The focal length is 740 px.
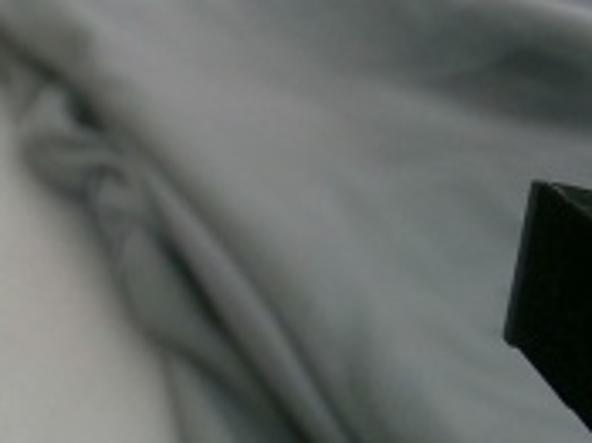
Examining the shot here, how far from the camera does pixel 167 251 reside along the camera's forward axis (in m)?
0.150

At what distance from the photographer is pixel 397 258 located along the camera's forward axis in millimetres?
188

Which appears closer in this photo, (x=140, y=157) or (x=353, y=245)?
(x=140, y=157)

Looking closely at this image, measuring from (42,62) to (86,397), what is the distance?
0.097 meters

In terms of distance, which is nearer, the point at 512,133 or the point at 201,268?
the point at 201,268

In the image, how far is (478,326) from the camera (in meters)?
0.178

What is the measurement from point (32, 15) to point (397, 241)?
11.3 centimetres

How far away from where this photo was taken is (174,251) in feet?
0.489

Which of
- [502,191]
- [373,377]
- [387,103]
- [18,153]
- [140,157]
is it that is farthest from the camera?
[387,103]

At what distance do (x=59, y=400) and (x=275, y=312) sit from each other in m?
0.043

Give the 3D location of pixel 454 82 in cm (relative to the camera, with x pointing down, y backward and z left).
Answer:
(-4.9, -27.5, -5.5)

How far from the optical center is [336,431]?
4.96 inches

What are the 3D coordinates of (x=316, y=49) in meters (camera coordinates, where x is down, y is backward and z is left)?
(-0.058, -0.252, -0.006)

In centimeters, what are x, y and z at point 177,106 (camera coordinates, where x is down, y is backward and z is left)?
(-2.7, -17.3, 2.8)

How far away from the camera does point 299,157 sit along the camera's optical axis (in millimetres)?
207

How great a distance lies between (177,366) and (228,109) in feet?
0.279

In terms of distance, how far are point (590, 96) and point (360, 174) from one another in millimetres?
119

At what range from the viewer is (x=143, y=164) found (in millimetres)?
157

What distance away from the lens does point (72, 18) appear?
18.2 cm

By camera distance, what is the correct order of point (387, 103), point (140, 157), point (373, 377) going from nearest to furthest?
1. point (373, 377)
2. point (140, 157)
3. point (387, 103)

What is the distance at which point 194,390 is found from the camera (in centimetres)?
14.1

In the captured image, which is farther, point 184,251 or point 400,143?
point 400,143
